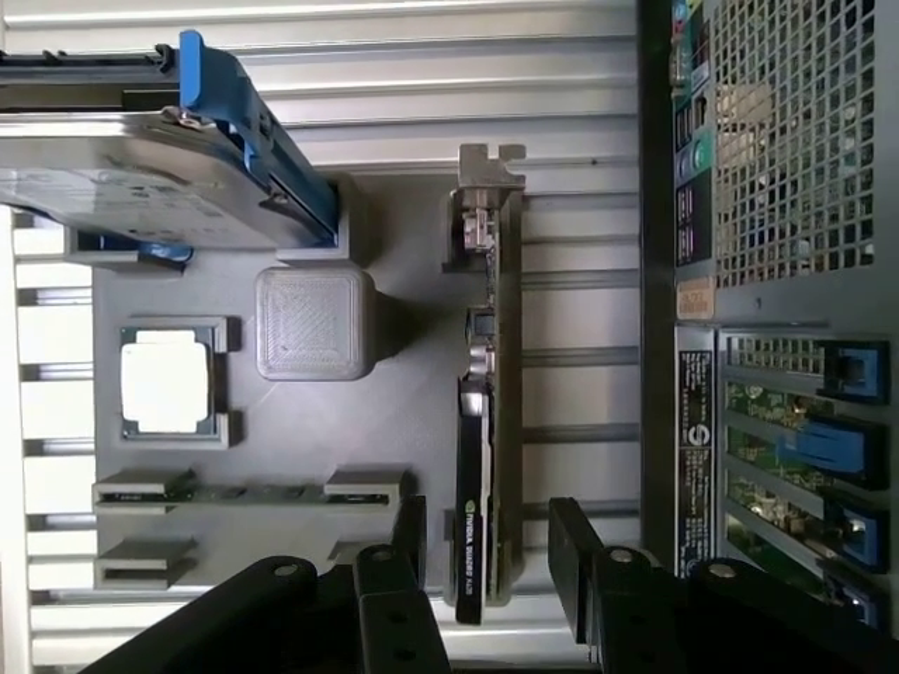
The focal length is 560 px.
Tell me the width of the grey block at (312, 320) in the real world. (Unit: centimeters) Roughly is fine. 3 centimeters wide.
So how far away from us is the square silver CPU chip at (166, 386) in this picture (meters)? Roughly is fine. Around 0.26 meters.
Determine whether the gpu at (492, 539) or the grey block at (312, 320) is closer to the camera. Looks like the grey block.
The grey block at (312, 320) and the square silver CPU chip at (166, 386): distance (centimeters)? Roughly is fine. Approximately 16 centimeters.
